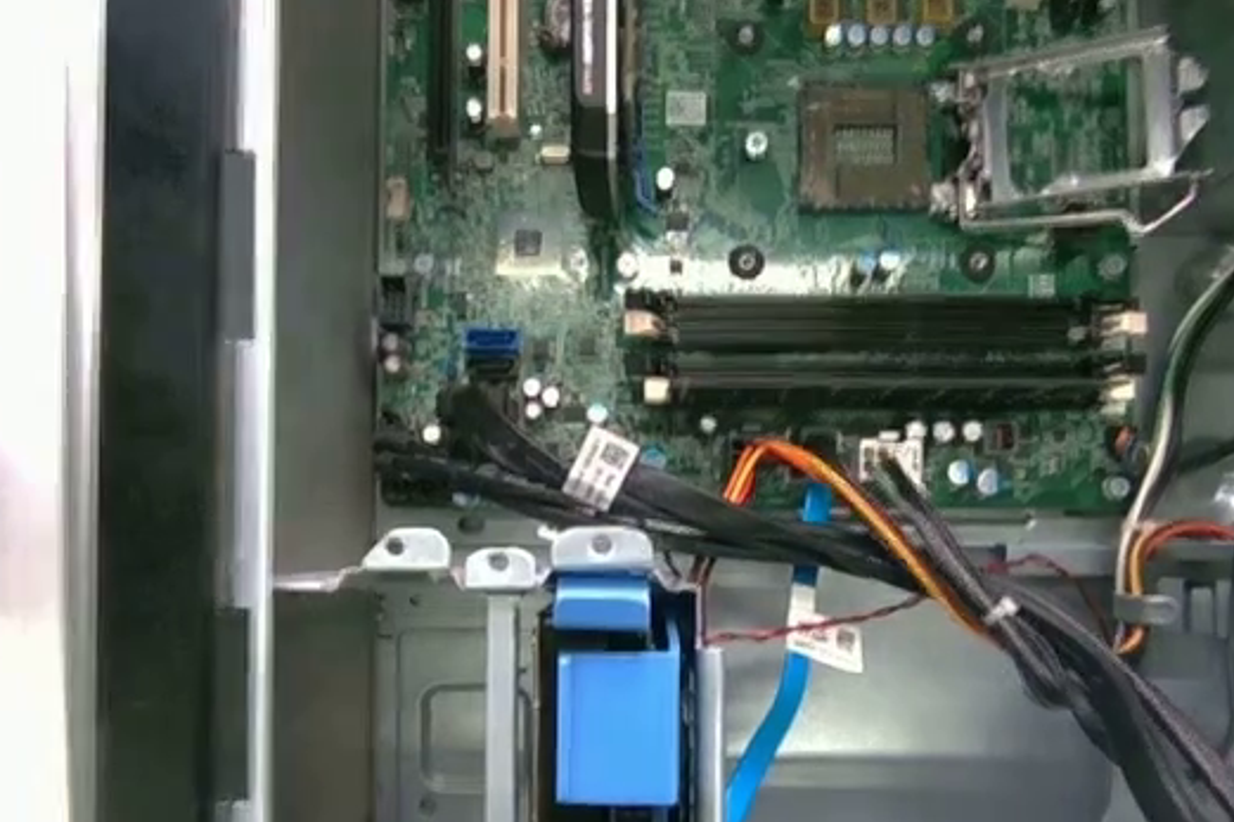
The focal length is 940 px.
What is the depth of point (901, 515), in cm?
25.7
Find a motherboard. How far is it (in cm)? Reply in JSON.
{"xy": [865, 190], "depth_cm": 30.2}
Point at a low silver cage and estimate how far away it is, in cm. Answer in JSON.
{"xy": [441, 737], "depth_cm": 31.8}
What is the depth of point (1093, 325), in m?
0.287
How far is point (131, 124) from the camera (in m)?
0.150
